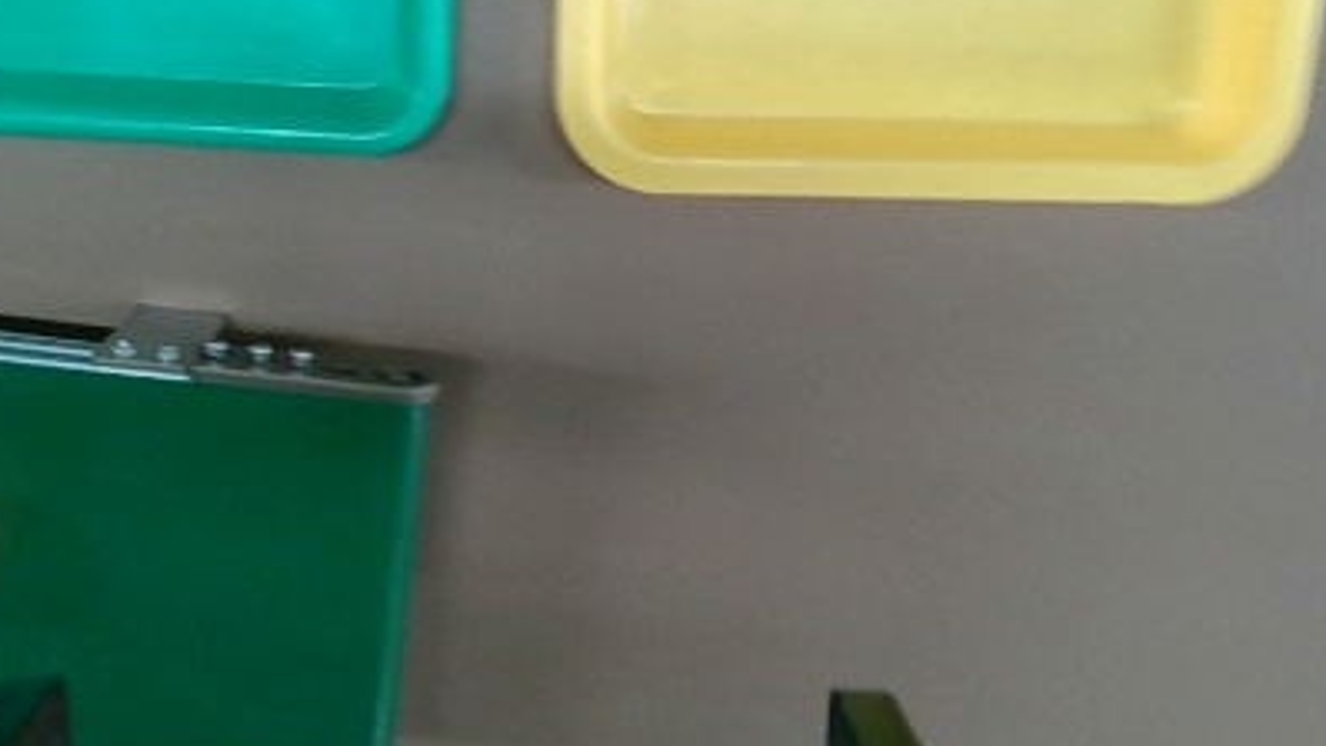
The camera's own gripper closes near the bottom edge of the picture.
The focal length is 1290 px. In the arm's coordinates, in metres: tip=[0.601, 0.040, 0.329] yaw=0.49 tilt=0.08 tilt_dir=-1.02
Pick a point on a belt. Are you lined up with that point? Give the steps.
Belt: at (204, 614)
Spot straight below the gripper: (503, 236)
Offset right in the image: about -0.106 m
Offset up in the image: about -0.122 m
Image right, in the arm's axes = (cos(yaw), sin(yaw)) = (cos(0.49), sin(0.49)) = (0.882, 0.471)
Image up, in the arm's axes = (-sin(yaw), cos(yaw)) = (-0.471, 0.882)
Move = offset right * image right + offset up * image up = -0.106 * (0.882, 0.471) + (-0.122) * (-0.471, 0.882) = (-0.036, -0.158) m
New position = tip + move = (0.601, 0.040) + (-0.036, -0.158) = (0.565, -0.118) m
Distance to move = sqrt((-0.036)^2 + (-0.158)^2) = 0.162 m
Lined up (within 0.02 m)? 0.162 >= 0.02, so no
